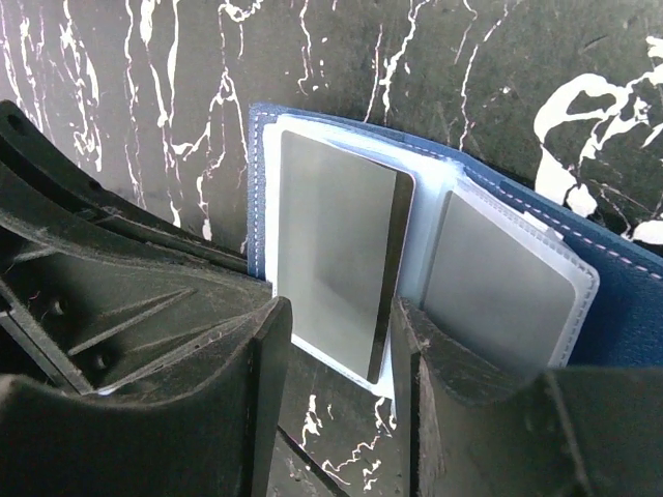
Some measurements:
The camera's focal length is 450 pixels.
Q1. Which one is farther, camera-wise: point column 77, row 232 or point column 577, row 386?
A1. point column 77, row 232

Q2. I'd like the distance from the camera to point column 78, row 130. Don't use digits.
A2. thirty-four centimetres

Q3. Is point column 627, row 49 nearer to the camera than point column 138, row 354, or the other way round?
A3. point column 627, row 49

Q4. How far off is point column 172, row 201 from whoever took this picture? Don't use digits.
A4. twenty-seven centimetres

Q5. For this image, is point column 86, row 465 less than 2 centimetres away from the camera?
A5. no

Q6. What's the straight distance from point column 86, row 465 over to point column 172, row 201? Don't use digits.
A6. twenty-four centimetres

